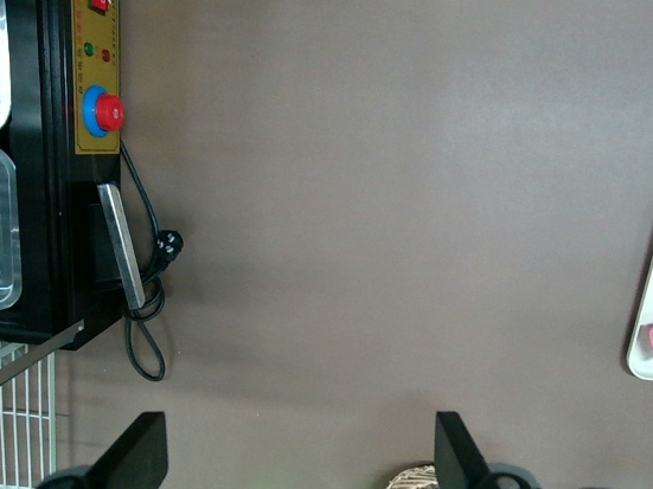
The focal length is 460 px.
Work out how far the spot at pixel [148, 177] is from the camera's viewpoint. Give it in centimeters. -> In camera coordinates, the spot at pixel [148, 177] has a depth of 61.3 centimetres.
Work out how far the spot at pixel [151, 422] is from the camera's viewpoint. Give it in centimeters. -> In camera coordinates, the spot at pixel [151, 422] has a depth of 12.7 centimetres.
Work out how far the spot at pixel [45, 124] is from the camera's viewpoint. Give it in centimeters. -> In camera coordinates, the spot at pixel [45, 124] has a depth of 46.2 centimetres.
Work out how far the spot at pixel [503, 294] is from the camera's viewpoint. Give it in centimeters. -> In camera coordinates, the spot at pixel [503, 294] has a depth of 60.6 centimetres.
Work out how far the spot at pixel [222, 401] is from the camera's viewpoint. Give it in centimeters. -> In camera coordinates, the spot at pixel [222, 401] has a depth of 67.3 centimetres.
Work out how far the spot at pixel [134, 83] is from the camera's viewpoint. Give it in centimeters. -> In camera coordinates, the spot at pixel [134, 83] has a depth of 58.8 centimetres.
At what distance from the camera does the spot at pixel [31, 295] appear? Give it in centimeters. -> Measured from the camera, the spot at pixel [31, 295] is 48.5 centimetres away.
How distant is the spot at pixel [148, 177] from the spot at pixel [134, 83]? Give it in centimeters. -> The distance of the spot at pixel [134, 83] from the spot at pixel [148, 177] is about 11.6 centimetres.
